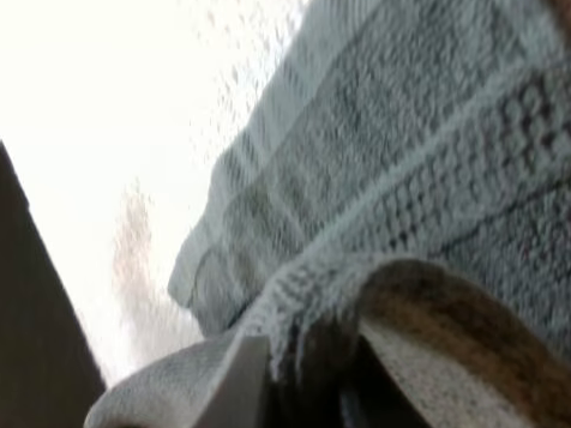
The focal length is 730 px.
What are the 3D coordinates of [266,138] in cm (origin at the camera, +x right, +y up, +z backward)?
(-0.6, 2.6, -25.1)

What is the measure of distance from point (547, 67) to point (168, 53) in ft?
0.61

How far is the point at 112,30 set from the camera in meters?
0.34

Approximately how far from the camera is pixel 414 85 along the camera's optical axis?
0.18 m

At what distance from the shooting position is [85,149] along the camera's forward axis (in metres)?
0.46

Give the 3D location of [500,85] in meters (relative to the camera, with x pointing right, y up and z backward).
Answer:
(0.046, 0.027, -0.157)

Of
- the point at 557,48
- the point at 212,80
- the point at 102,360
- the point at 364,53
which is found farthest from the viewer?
the point at 102,360

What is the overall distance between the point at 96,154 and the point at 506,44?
1.081ft

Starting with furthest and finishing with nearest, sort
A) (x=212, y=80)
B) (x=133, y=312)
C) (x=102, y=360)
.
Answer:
(x=102, y=360) → (x=133, y=312) → (x=212, y=80)

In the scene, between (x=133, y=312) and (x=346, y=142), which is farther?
(x=133, y=312)

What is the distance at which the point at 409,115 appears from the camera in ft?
0.60

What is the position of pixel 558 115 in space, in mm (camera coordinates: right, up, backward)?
(54, 19, -146)

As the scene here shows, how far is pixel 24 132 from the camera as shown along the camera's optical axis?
1.930 feet

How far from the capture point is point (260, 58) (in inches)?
9.34

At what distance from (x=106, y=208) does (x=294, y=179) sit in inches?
9.76

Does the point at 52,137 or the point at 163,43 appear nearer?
the point at 163,43

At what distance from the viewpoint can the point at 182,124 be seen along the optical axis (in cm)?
31.2

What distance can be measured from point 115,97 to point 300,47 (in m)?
0.18

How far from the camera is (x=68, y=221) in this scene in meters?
0.57

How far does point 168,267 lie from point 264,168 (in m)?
0.15

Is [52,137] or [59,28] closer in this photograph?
[59,28]

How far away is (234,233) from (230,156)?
3.7 cm

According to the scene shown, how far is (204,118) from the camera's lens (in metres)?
0.29
